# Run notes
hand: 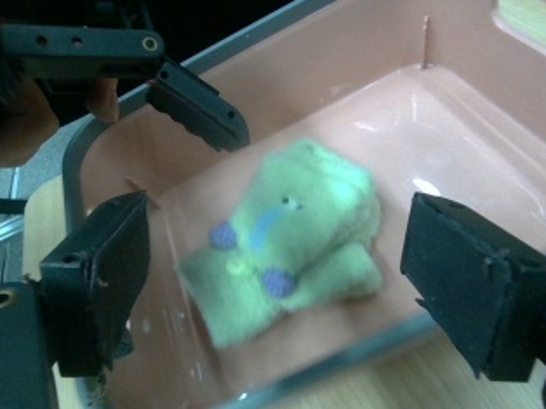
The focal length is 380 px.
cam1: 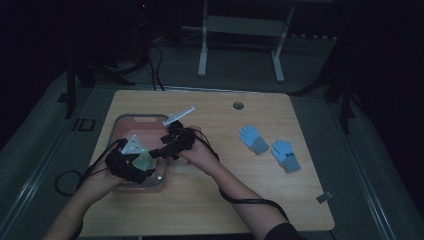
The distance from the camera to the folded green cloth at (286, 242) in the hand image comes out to one hundred ninety-five millimetres.
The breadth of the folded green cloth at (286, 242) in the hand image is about eighty millimetres.
